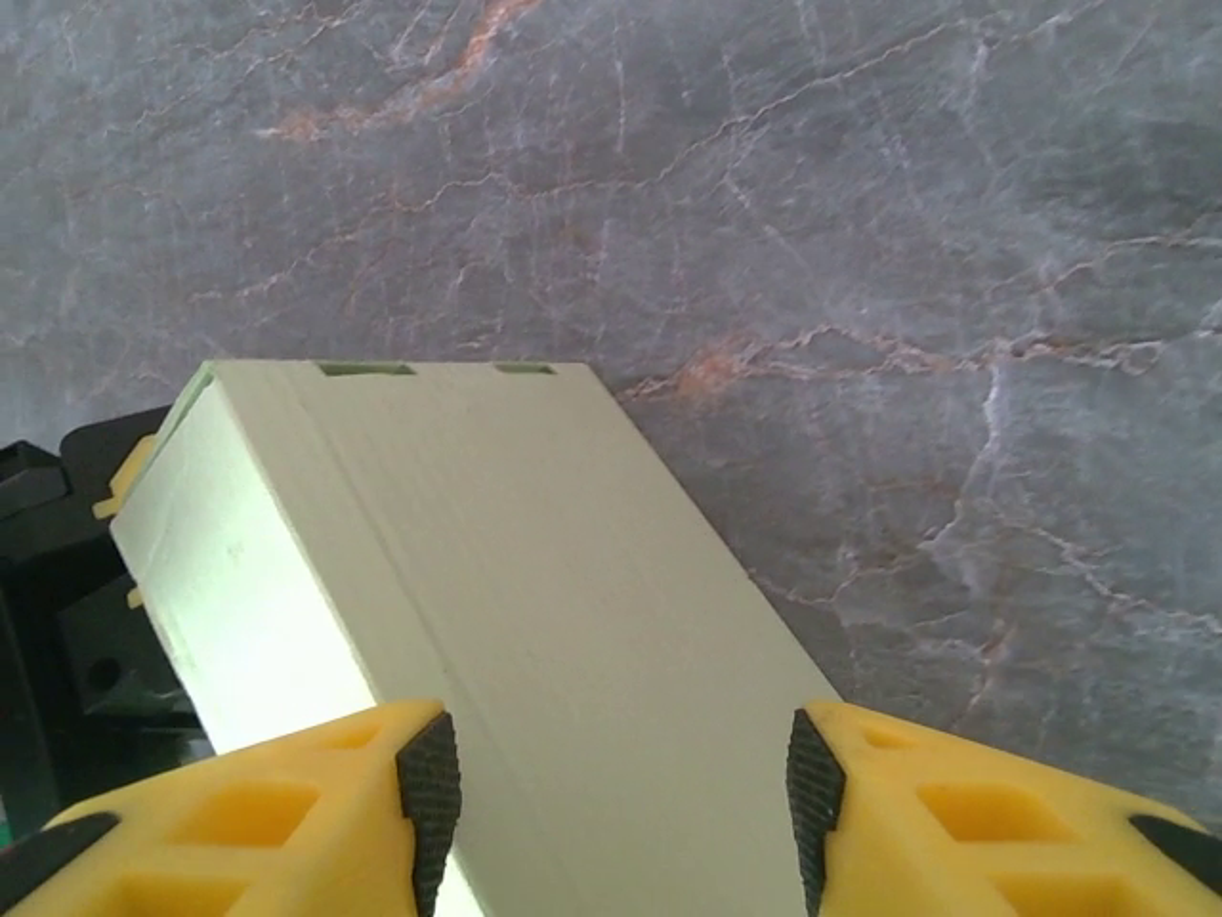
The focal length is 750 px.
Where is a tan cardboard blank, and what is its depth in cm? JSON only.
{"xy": [468, 535], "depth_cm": 12.5}
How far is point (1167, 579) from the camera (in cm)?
13.5
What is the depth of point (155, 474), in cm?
11.6
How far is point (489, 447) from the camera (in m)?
0.143
